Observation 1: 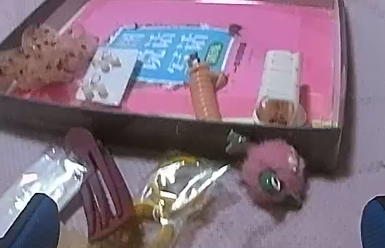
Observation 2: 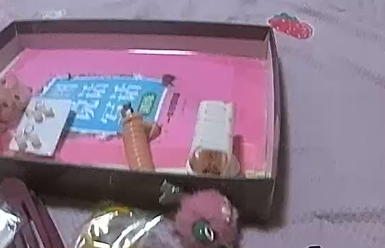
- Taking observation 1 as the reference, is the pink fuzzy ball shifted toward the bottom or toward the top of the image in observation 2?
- toward the bottom
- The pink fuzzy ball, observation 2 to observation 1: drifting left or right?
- right
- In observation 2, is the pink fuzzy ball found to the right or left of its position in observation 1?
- left
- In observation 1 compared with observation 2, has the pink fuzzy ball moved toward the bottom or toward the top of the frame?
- toward the top
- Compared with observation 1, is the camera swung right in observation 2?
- yes
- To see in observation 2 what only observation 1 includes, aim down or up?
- down
